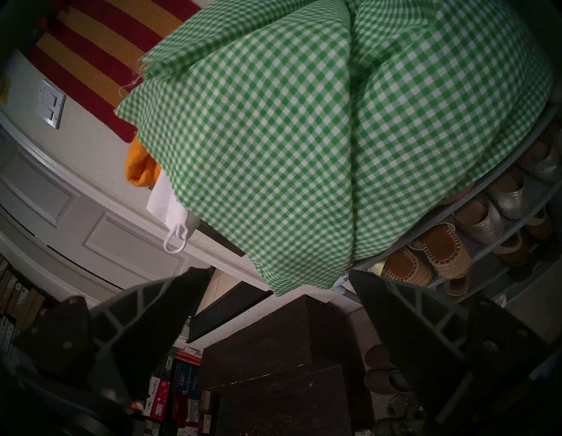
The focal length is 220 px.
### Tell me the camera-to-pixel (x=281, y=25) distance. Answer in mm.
96

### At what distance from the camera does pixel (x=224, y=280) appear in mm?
1296

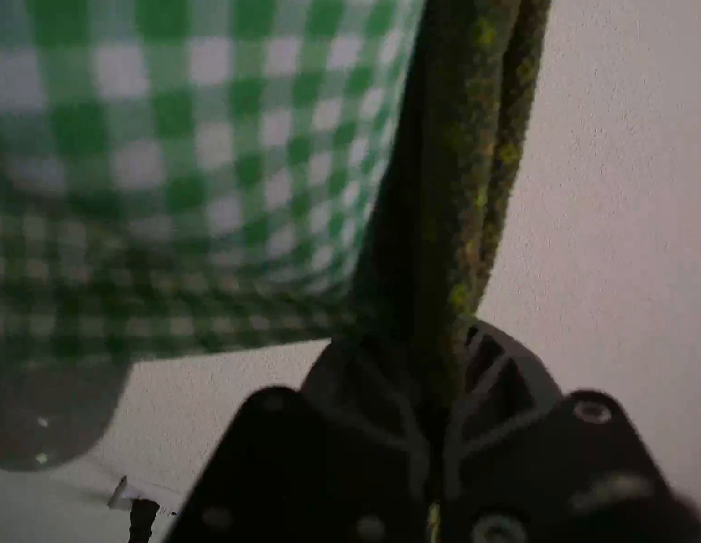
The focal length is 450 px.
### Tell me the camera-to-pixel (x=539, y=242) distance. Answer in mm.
433

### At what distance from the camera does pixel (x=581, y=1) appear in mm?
312

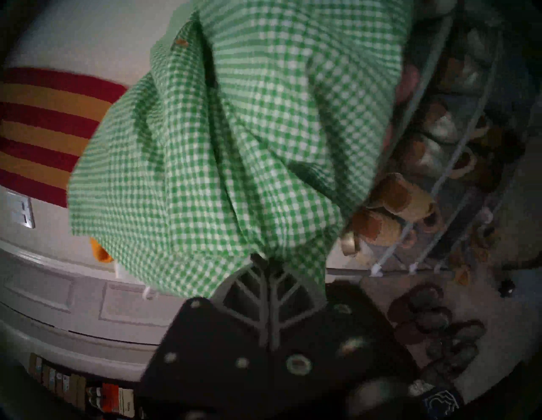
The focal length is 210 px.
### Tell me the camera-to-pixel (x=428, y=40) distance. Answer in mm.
212

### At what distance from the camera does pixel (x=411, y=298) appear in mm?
770

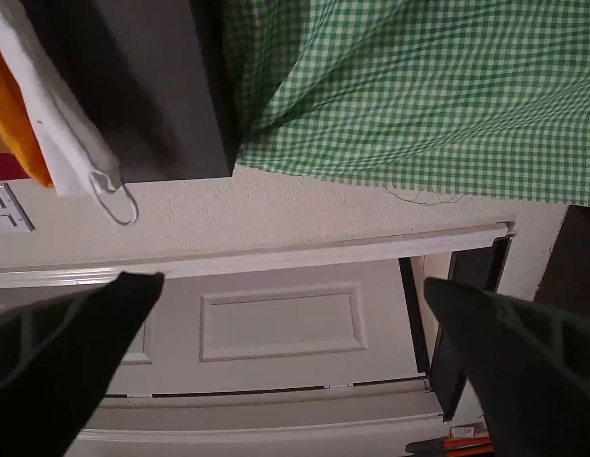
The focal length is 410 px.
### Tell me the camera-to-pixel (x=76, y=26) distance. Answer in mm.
188

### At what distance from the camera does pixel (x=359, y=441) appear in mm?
1449

